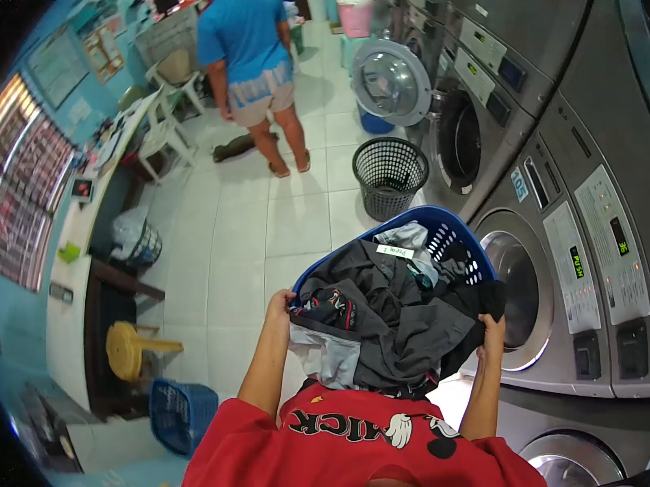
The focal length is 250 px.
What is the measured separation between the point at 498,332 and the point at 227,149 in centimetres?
207.5

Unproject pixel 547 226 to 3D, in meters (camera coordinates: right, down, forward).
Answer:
(0.513, -0.042, 0.410)

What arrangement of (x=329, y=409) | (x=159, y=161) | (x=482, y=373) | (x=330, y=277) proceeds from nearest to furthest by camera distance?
(x=329, y=409)
(x=482, y=373)
(x=330, y=277)
(x=159, y=161)

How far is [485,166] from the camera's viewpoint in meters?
0.688

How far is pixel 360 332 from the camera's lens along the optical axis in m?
0.424

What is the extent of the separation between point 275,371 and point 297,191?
4.510ft

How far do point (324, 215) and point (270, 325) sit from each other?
1139mm

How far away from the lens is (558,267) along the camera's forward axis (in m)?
0.368

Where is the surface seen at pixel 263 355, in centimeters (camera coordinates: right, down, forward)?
(-11.3, 19.6, 40.2)

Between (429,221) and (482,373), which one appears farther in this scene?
(429,221)

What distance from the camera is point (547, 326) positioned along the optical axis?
41.8cm

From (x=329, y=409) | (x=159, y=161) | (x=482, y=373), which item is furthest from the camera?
(x=159, y=161)

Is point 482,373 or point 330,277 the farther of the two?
point 330,277

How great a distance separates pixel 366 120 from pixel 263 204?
3.261 feet

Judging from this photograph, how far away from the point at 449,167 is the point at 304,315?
1.087 meters

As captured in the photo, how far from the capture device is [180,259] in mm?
1598

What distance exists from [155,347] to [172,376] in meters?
0.260

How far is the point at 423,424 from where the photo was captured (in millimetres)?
245

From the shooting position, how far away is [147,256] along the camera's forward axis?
1.592m

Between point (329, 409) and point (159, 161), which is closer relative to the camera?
point (329, 409)

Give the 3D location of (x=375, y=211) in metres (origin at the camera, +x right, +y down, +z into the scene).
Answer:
(0.273, -0.176, 1.349)

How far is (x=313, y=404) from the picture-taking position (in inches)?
11.47

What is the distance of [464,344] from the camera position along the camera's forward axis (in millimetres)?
402
